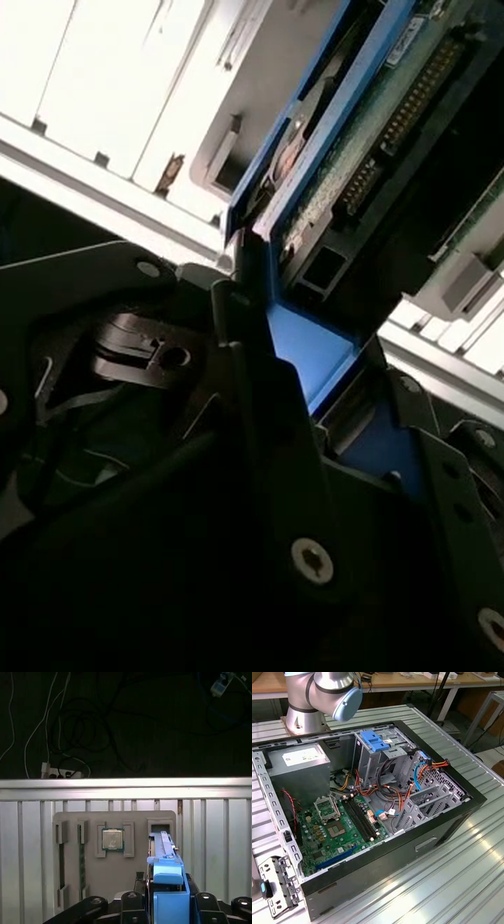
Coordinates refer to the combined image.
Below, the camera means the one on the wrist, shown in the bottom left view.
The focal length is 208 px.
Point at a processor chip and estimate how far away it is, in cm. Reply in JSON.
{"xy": [113, 840], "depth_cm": 34.0}
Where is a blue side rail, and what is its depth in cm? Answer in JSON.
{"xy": [169, 882], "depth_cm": 12.4}
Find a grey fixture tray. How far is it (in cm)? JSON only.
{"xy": [115, 882], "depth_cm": 35.1}
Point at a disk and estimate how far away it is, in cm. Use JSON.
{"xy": [165, 853], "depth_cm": 16.2}
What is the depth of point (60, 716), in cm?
119.8
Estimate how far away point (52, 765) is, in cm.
120.7
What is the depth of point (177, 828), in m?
0.364
